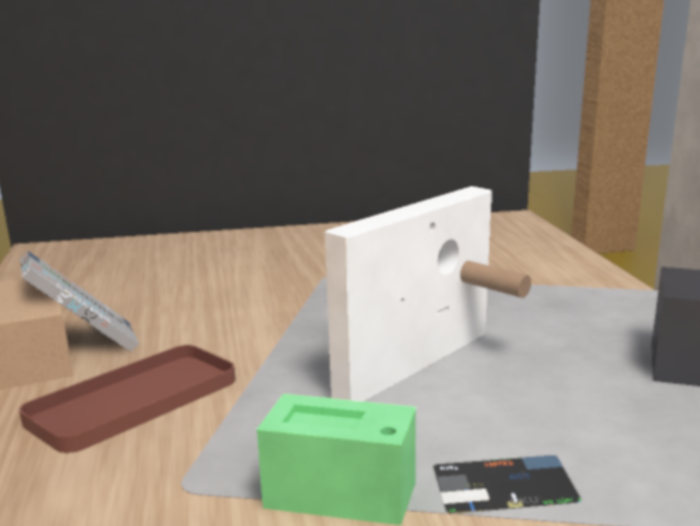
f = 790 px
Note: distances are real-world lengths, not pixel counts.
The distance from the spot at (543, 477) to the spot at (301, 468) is 158 millimetres.
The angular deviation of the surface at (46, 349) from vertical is 0 degrees.
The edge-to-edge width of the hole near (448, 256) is 30 millimetres.
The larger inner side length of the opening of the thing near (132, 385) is 146 millimetres.
